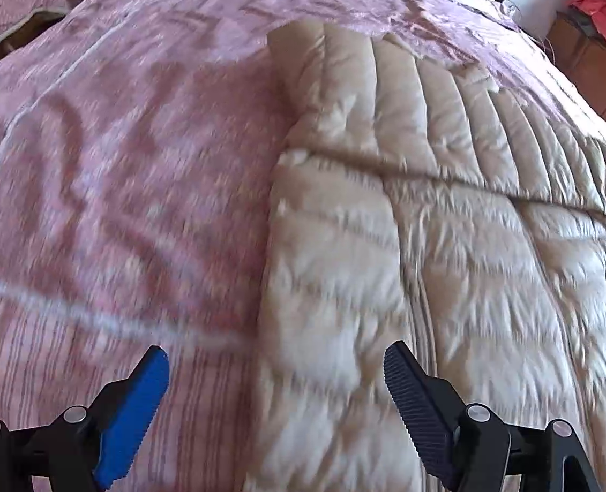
The point at [526, 233] is how far from the camera? Reply in plain English. Answer: The image puts the point at [526, 233] at a depth of 21.6 centimetres.
Can you tell how far the point at [491, 312] is from the camera? Reply in plain English. Answer: Looking through the camera, the point at [491, 312] is about 16.4 centimetres away.
For this image, is the camera closer to the point at [165, 311] or not, when compared with the point at [422, 438]? (Y/N) Answer: N
In this picture, how far from the camera is the point at [82, 221]? Reply in plain English. Answer: From where the picture was taken, the point at [82, 221] is about 16.9 centimetres away.
